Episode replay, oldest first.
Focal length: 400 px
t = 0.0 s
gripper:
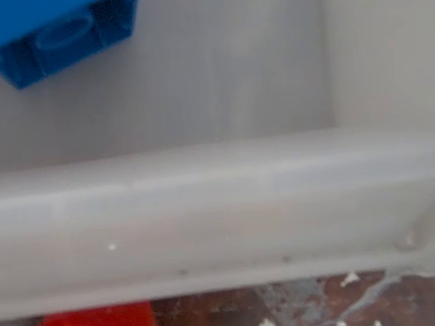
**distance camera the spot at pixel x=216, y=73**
106 mm.

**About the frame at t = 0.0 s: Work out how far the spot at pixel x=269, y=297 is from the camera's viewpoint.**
113 mm.

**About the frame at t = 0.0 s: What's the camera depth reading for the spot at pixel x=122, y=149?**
100 mm.

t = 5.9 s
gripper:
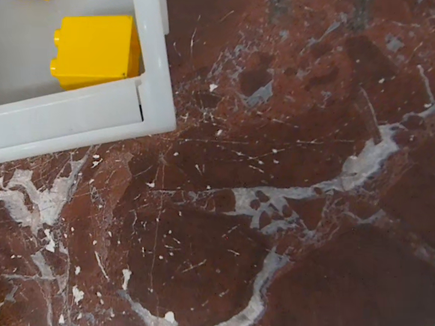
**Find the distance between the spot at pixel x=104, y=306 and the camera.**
207 mm.

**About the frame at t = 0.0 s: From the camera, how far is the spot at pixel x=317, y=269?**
81 mm.

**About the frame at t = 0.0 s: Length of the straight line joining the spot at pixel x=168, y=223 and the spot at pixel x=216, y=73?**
53 mm.

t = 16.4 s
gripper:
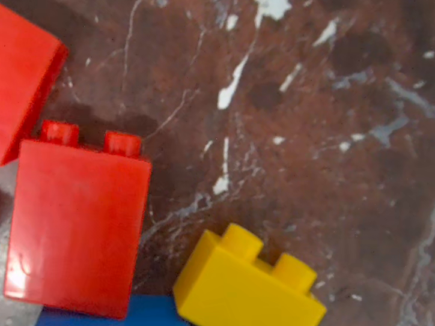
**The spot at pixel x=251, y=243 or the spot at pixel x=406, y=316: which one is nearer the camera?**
The spot at pixel x=251, y=243.

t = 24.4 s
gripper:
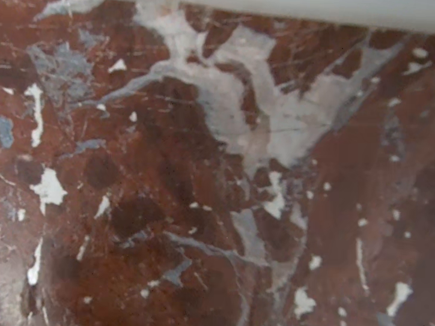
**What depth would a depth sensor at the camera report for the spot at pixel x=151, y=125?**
115 mm.

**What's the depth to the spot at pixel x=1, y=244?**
109 mm.

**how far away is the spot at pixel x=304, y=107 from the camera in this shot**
125 mm.

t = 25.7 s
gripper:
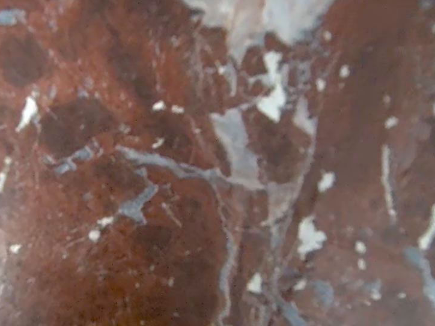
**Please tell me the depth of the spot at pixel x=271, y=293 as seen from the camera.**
98 mm.

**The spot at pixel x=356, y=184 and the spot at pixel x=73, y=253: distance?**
63 mm.

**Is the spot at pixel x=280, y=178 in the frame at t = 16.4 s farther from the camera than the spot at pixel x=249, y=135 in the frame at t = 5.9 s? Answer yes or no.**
No.

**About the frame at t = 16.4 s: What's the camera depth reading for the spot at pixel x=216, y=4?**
109 mm.

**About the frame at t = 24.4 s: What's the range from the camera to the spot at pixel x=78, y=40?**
108 mm.

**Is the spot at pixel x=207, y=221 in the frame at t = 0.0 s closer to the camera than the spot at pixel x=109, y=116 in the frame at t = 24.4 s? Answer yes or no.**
Yes.

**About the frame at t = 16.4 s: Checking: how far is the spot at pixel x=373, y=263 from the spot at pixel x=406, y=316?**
18 mm.

